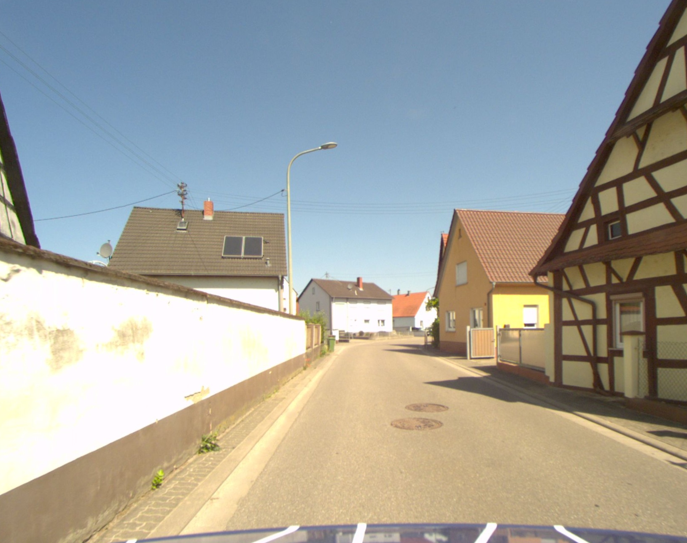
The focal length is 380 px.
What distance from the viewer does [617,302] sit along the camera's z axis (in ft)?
24.7

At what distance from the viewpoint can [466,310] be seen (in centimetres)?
2058

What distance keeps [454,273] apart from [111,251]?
62.1ft

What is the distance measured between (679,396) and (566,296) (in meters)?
3.14

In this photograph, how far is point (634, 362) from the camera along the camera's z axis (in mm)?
6290

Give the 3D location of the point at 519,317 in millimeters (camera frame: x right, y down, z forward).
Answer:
(8463, 2195, 17752)

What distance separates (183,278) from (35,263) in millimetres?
9745

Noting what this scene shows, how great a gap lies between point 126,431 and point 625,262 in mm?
8285

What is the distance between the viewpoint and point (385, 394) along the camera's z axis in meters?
9.47

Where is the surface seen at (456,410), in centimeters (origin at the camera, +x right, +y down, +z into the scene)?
(237, 286, 748)

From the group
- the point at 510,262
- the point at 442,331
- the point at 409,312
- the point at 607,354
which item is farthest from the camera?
the point at 409,312

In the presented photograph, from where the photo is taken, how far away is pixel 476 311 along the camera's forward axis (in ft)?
63.8

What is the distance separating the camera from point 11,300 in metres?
2.24

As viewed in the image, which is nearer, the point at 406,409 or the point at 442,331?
the point at 406,409

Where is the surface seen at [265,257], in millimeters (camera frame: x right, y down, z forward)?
(-4462, -688, 23347)

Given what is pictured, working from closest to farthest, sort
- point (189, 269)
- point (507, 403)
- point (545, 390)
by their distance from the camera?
point (507, 403), point (545, 390), point (189, 269)

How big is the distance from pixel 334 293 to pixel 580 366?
162 ft

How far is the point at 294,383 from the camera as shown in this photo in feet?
36.3

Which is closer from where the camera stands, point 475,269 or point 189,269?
point 475,269

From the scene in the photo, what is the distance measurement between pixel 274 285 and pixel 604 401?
1772 centimetres

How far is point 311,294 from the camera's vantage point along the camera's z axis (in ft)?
205

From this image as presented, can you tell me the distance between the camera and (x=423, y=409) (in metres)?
7.50
